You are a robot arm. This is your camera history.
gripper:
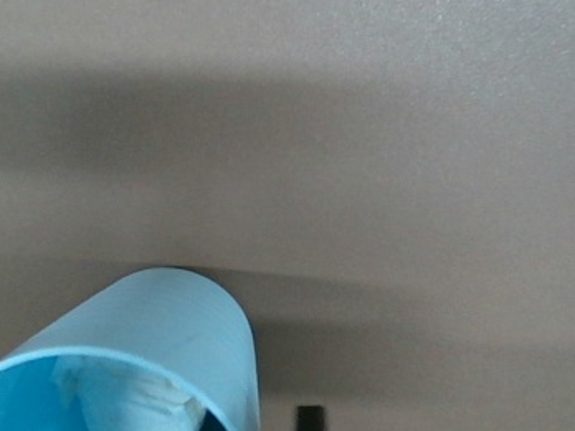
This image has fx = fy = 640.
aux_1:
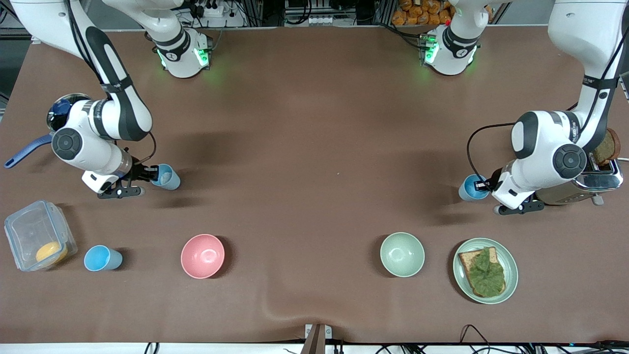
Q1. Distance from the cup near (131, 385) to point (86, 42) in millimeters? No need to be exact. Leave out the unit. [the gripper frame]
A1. 108

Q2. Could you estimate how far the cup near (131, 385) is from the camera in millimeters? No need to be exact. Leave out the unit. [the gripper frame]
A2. 205

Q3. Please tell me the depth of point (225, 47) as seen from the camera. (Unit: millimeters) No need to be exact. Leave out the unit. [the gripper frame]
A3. 194

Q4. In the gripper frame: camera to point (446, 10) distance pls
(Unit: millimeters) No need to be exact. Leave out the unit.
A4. 188

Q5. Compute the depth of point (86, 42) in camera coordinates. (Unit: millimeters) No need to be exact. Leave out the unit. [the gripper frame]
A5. 196

